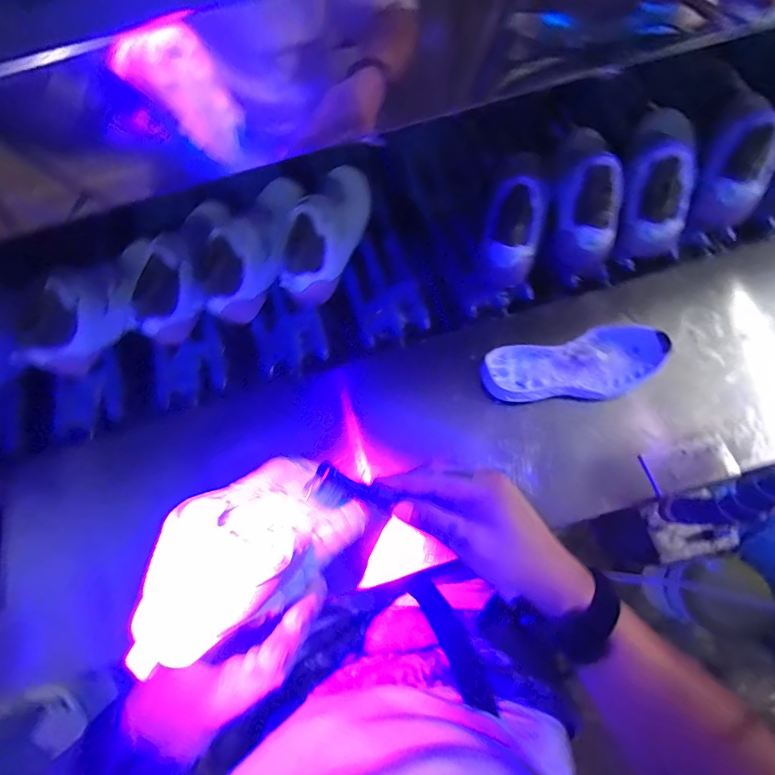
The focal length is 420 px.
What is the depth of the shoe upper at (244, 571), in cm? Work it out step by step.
Opposite edges: (124, 666), (366, 512)
Actual size ≈ 18.0 cm
Size in the image = sqrt((366 - 124)^2 + (666 - 512)^2) = 287 px
Depth = focal length * actual size / size in the image = 420 * 18.0 / 287 = 26.3 cm
